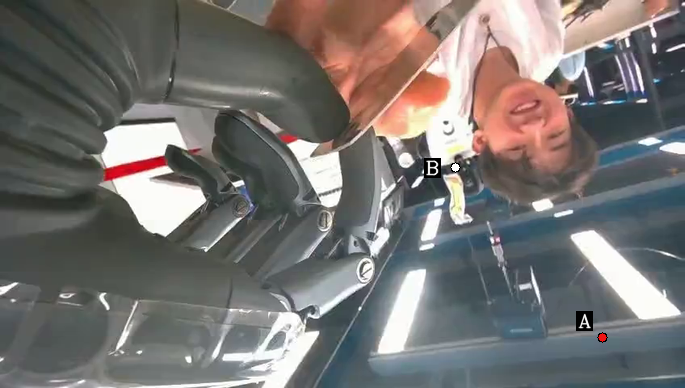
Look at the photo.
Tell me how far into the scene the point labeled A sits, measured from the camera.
6.3 ft
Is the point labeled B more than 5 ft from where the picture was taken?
yep
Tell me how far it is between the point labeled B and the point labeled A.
4.1 ft
